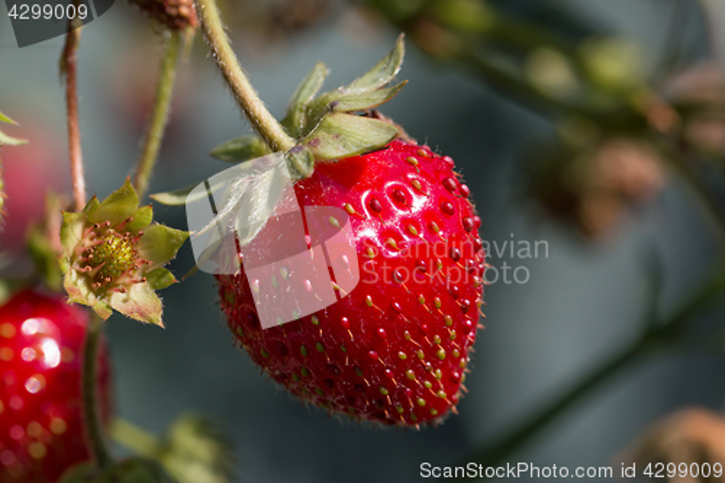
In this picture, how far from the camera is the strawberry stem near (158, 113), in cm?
11.8cm.
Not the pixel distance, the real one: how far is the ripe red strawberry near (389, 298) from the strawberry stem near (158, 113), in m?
0.031m.
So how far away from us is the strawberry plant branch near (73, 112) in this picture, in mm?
114mm.
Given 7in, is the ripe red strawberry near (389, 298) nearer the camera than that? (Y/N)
Y.
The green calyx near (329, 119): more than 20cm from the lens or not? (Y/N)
N.
